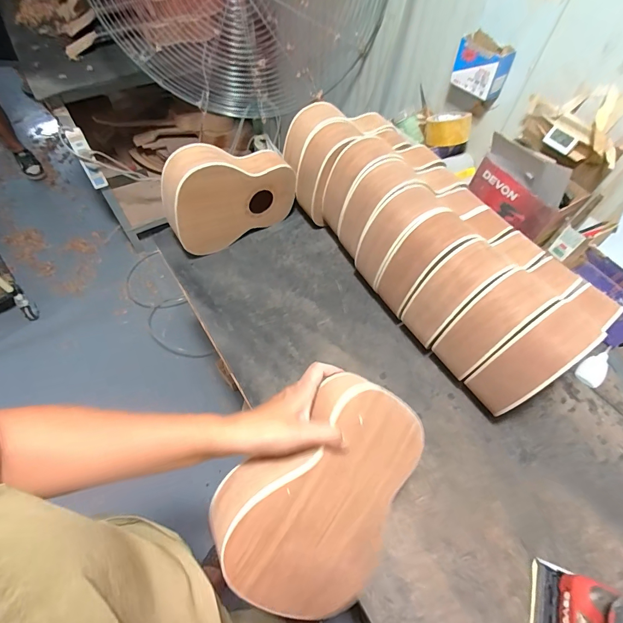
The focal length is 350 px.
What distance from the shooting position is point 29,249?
1.807 meters

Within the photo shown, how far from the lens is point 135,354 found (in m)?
1.552

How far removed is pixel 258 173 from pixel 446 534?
69.8 cm

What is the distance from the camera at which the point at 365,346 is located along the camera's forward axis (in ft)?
2.220

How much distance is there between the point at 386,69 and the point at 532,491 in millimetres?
1102

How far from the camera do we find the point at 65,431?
34.4cm

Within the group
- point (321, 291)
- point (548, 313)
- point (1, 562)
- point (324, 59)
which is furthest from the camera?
point (324, 59)

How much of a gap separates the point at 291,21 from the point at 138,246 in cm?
125.3

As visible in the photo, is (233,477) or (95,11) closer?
(233,477)

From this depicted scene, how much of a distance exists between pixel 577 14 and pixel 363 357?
2.332ft

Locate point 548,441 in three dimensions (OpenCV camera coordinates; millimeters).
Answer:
(397, 217, 592)

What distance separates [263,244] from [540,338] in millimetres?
561

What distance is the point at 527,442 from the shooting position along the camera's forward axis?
1.934 ft

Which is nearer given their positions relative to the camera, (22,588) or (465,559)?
(22,588)

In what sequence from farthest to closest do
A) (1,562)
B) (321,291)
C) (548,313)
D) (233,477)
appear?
(321,291)
(548,313)
(233,477)
(1,562)

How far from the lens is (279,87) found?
1177 mm

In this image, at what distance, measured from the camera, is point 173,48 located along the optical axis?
40.83 inches

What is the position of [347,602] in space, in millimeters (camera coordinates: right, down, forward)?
(43, 348, 424)

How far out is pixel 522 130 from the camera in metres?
0.788

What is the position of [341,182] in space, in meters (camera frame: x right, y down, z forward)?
(0.057, -0.247, 0.680)

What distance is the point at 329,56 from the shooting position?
107.1 cm

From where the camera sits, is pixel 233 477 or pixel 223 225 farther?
pixel 223 225

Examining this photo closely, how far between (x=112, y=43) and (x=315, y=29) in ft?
2.414
